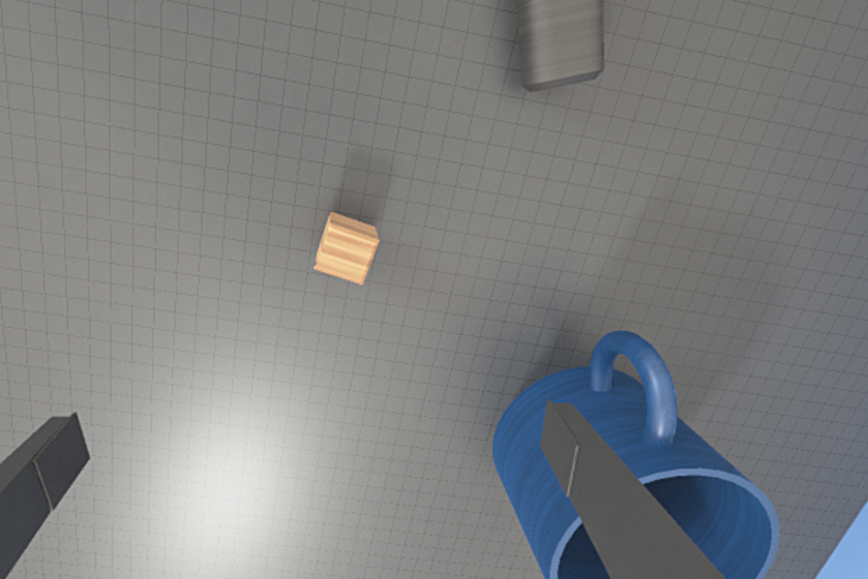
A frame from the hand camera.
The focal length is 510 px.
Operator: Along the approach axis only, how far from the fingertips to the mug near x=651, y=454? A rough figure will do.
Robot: Approx. 7 cm.
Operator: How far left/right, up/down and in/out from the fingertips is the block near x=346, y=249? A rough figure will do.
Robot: Right by 1 cm; up by 1 cm; forward by 11 cm.
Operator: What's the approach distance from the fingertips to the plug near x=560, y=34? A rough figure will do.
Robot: Approx. 12 cm.
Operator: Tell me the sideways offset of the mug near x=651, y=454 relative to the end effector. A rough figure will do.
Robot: Right by 12 cm.
